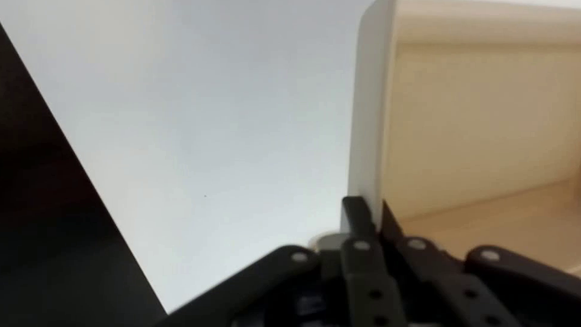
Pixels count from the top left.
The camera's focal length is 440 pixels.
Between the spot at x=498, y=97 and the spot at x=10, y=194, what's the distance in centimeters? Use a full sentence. distance from the spot at x=498, y=97 to the spot at x=10, y=194 is roughly 87.8cm
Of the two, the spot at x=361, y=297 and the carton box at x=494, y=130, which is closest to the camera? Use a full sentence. Depth-wise, of the spot at x=361, y=297 and the carton box at x=494, y=130, the nearer is the spot at x=361, y=297.
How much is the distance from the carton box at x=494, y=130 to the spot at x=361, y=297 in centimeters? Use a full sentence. The Euclidean distance from the carton box at x=494, y=130 to the spot at x=361, y=297 measures 17.2cm.
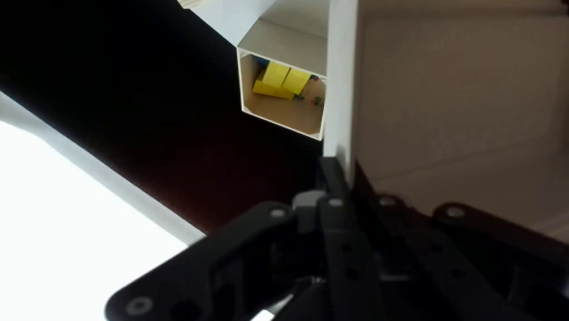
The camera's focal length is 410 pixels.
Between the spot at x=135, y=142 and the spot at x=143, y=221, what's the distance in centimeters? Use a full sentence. distance from the spot at x=135, y=142 to the spot at x=143, y=221 is roughly 22.3cm
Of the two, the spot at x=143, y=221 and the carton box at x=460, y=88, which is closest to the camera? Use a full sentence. Depth-wise, of the spot at x=143, y=221 and the carton box at x=460, y=88, the nearer is the carton box at x=460, y=88.
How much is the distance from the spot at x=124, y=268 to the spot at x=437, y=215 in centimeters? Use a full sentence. The Euclidean distance from the spot at x=124, y=268 to the spot at x=437, y=215 measures 109.0cm.
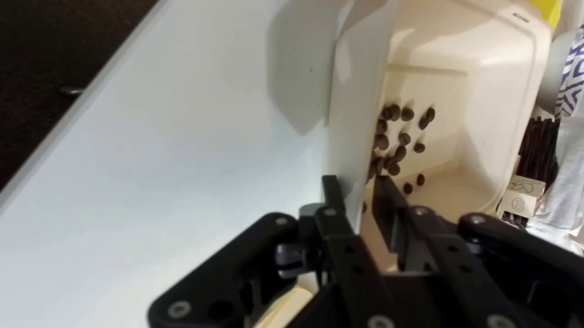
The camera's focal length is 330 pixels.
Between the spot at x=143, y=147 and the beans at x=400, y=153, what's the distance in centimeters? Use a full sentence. distance from the spot at x=143, y=147 to the beans at x=400, y=153 is roughly 16.6cm
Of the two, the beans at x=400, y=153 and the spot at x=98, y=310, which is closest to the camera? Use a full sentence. Depth-wise, of the beans at x=400, y=153 and the spot at x=98, y=310, the nearer is the spot at x=98, y=310.
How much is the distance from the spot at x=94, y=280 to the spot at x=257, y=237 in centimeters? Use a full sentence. The Euclidean distance from the spot at x=94, y=280 to the spot at x=257, y=237 measures 6.8cm.
